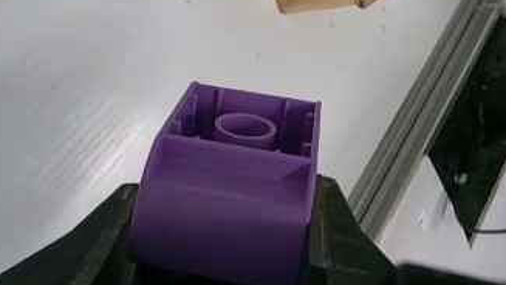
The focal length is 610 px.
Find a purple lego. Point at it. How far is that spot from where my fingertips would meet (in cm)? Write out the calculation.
Where the fingertips would meet: at (187, 200), depth ≈ 14.9 cm
Purple lego: at (228, 188), depth ≈ 11.3 cm
Forward = object depth - fingertip depth = 11.3 - 14.9 = -3.6 cm
Right of the fingertips ≈ 0.9 cm
Down from the fingertips ≈ -0.6 cm
Distance = √(forward² + right² + down²) = √((-3.6)² + 0.9² + (-0.6)²) = 3.8 cm
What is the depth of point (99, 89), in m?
0.31
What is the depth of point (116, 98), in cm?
31.7
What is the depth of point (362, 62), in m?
0.46
